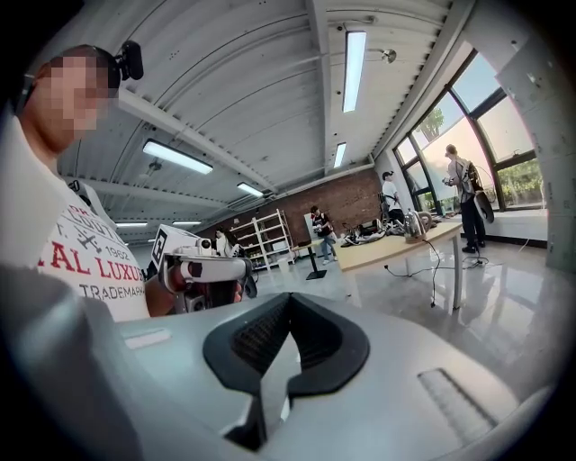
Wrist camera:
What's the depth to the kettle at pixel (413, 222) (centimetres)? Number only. 73.4
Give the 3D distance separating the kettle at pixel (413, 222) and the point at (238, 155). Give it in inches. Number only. 117.7
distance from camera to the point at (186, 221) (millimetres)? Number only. 4506
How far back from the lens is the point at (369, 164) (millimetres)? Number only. 4183
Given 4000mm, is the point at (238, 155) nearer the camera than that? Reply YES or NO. YES
